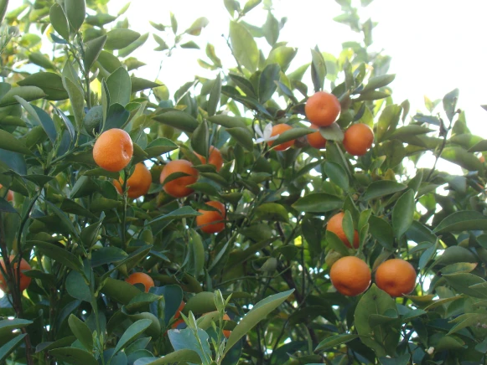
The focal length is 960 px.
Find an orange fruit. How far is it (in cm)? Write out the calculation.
Location: (113, 150)
Endpoints: (104, 168), (122, 131)
Size in the image = √((122 - 104)² + (168 - 131)²) = 41 px
Real size ≈ 3.6 cm
Depth = focal length × real size / size in the image = 960 × 3.6 / 41 = 84.3 cm
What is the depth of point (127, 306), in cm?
85.3
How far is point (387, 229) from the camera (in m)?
0.971
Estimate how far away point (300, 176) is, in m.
1.192
